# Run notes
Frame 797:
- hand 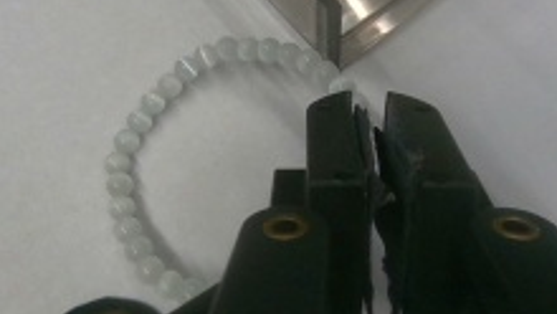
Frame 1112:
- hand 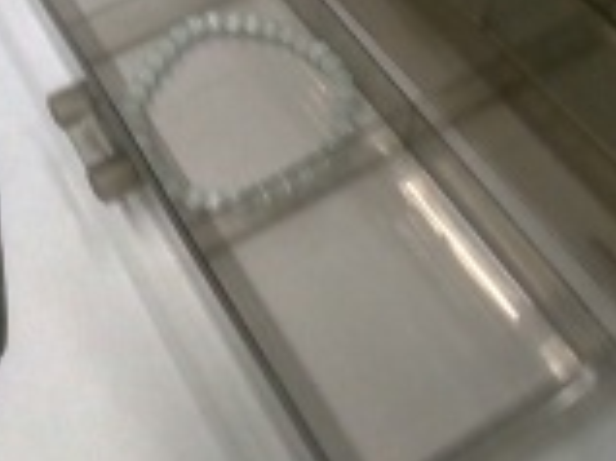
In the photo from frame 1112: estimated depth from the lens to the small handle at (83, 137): 8.1 inches.
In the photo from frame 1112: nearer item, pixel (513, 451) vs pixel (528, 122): Pixel (513, 451).
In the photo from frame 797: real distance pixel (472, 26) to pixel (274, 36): 2.1 inches.
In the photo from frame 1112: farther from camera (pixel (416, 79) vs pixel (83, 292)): Pixel (416, 79).
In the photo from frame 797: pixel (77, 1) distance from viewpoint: 6.0 inches.
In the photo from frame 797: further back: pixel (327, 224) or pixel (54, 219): Pixel (54, 219).
